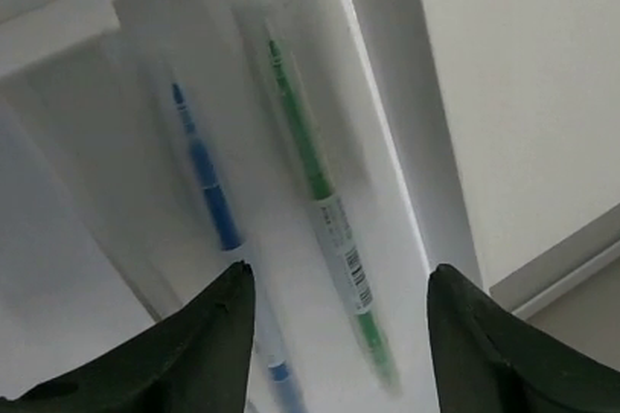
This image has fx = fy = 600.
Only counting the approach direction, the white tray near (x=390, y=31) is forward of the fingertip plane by four centimetres.
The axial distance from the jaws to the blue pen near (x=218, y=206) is two centimetres.
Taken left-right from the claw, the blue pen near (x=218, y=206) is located three centimetres to the left.
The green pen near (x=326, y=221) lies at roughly eighteen centimetres from the camera.
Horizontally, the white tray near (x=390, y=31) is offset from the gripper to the right.
